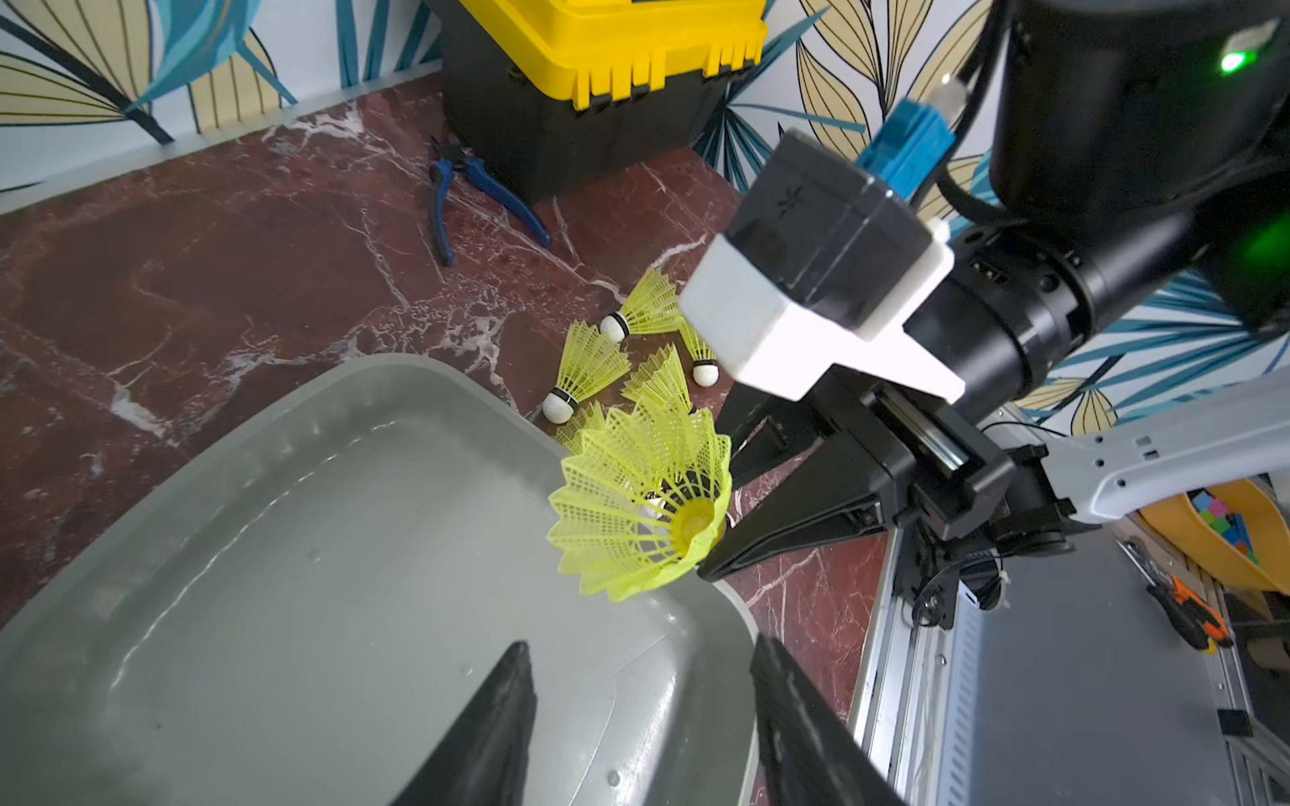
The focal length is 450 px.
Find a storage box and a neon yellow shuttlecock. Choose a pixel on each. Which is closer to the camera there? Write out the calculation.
Storage box: pixel (580, 85), depth ≈ 36.6 cm
Neon yellow shuttlecock: pixel (642, 499), depth ≈ 16.4 cm
Comparison: 16.4 < 36.6
Closer to the camera: neon yellow shuttlecock
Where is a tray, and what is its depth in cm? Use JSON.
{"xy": [257, 650], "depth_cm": 25.8}
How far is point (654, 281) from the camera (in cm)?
44.4
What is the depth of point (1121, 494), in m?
0.355
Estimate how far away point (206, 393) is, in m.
0.301
